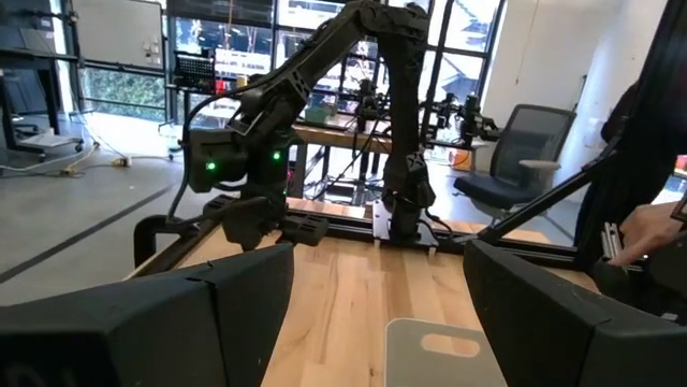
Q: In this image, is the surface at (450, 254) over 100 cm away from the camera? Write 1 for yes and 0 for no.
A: 0
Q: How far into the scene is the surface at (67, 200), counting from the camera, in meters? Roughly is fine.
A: 2.60
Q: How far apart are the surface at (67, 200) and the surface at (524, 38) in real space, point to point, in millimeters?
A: 4794
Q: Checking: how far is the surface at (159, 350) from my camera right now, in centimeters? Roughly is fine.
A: 5
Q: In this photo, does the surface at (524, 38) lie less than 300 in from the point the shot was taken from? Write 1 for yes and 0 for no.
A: 1
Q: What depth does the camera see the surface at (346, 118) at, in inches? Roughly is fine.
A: 88
